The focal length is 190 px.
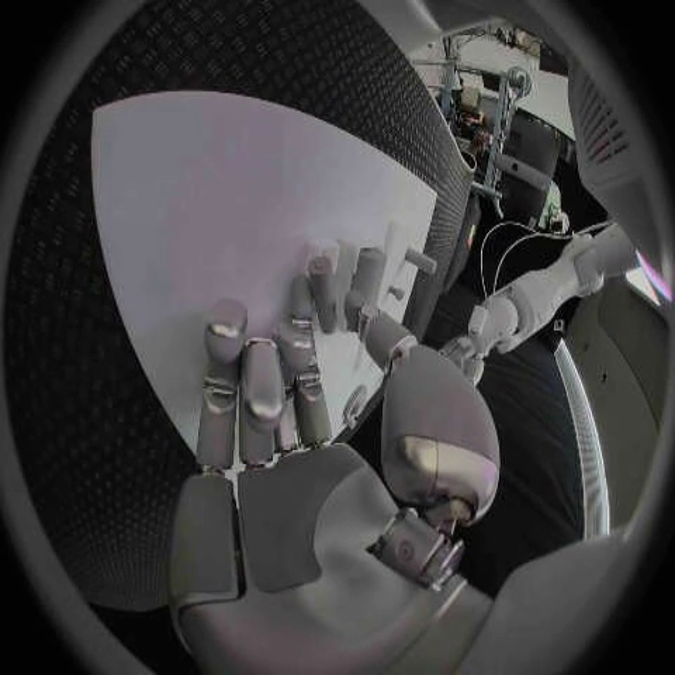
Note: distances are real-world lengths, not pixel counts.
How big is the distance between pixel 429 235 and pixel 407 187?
166 mm

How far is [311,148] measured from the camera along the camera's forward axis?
0.308 ft

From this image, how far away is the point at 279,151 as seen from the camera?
8.2cm

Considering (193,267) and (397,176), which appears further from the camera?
(397,176)

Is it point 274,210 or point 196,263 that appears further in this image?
point 274,210

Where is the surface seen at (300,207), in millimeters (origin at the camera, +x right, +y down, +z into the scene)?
(-21, -66, 109)

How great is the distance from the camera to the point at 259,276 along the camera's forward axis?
4.29 inches

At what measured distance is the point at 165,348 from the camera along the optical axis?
0.258 feet

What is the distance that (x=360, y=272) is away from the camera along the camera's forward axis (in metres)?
0.144

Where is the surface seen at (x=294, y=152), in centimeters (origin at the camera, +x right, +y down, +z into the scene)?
(-2.2, -8.6, 8.8)

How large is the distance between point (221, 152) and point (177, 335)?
7.8cm

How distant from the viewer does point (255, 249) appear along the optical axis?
3.92 inches

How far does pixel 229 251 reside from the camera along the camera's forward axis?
8.9cm

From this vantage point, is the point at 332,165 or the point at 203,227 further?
the point at 332,165

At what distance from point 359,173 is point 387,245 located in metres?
0.086

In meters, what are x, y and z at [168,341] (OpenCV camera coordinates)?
(-0.089, 0.002, 0.079)

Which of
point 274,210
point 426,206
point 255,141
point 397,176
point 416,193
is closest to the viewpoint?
point 255,141

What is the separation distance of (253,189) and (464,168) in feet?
1.819

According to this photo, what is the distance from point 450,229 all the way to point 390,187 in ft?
1.337

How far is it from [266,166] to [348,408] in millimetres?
304

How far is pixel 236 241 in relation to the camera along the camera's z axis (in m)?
0.090

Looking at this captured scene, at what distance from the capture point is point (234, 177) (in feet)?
0.240

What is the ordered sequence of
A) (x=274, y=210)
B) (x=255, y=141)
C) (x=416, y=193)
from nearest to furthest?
(x=255, y=141) < (x=274, y=210) < (x=416, y=193)
